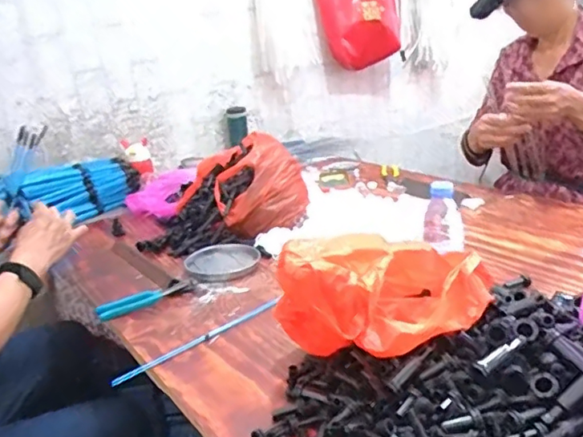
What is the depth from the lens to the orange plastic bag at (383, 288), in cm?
63.8
